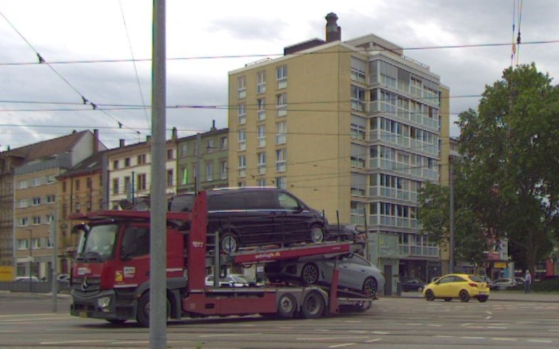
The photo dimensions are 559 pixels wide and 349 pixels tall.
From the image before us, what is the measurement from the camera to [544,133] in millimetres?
53777

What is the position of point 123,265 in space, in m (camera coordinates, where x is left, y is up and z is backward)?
(3.92, -2.24, -17.61)

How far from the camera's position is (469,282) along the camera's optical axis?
3449 cm

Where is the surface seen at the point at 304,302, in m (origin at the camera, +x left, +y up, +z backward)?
(-0.76, -3.85, -21.18)

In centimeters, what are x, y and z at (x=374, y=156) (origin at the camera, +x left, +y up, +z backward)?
(-938, 166, -6738)

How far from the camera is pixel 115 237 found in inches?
704

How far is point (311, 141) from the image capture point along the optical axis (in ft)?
221

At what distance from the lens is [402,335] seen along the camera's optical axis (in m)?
12.7

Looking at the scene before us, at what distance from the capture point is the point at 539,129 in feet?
176

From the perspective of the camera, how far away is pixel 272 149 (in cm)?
7108

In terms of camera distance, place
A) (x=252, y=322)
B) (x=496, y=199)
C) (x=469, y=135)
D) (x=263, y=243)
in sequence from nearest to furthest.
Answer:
(x=252, y=322) → (x=263, y=243) → (x=469, y=135) → (x=496, y=199)

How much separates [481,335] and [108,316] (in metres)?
9.81

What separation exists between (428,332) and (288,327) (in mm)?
3031

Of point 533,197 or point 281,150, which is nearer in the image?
point 533,197

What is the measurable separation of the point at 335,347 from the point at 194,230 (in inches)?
343

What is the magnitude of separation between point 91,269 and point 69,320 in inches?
59.0

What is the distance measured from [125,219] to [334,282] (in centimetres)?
746

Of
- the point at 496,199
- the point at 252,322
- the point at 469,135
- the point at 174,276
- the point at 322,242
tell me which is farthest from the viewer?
the point at 496,199

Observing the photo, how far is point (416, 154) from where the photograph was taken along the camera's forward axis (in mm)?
72849

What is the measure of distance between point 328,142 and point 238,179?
42.3 feet

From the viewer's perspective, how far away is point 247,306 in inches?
784

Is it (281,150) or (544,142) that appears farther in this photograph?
(281,150)

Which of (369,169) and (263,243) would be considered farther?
(369,169)
